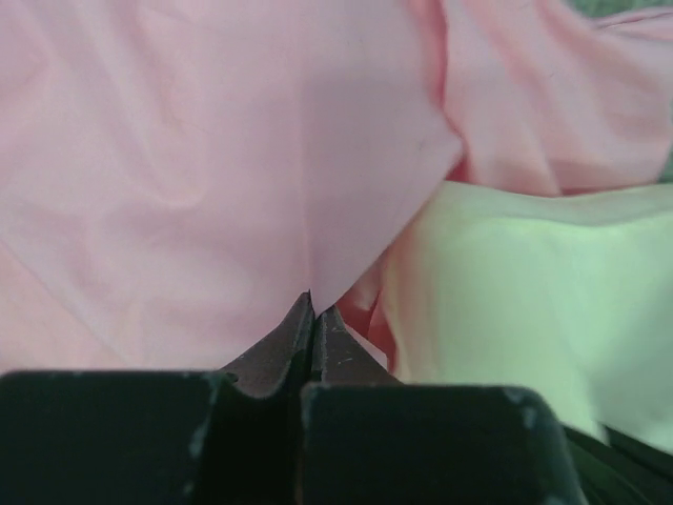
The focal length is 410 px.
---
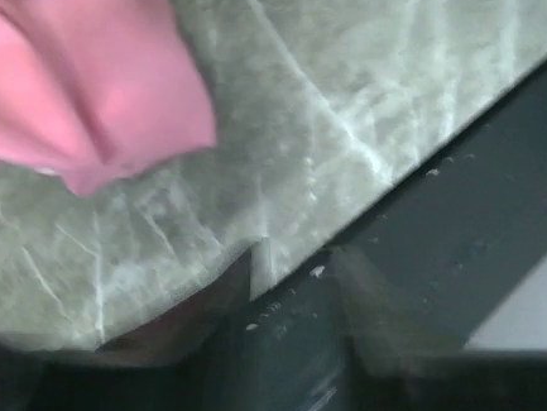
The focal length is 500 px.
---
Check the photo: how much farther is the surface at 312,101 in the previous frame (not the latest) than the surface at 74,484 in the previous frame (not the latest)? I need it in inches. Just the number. 6.9
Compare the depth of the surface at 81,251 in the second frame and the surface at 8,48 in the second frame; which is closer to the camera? surface at 8,48 in the second frame
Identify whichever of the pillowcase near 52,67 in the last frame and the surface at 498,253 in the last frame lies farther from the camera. surface at 498,253 in the last frame
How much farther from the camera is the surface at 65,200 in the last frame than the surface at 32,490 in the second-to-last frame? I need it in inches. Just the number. 5.7
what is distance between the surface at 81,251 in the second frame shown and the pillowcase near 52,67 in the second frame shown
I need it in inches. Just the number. 2.6
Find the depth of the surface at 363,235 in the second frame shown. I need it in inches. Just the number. 9.3
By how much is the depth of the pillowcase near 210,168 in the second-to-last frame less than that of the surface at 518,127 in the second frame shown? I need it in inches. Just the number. 2.3
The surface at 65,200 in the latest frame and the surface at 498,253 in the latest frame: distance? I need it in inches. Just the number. 9.3
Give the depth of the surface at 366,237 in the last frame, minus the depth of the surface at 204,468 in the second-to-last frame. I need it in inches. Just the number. 8.0
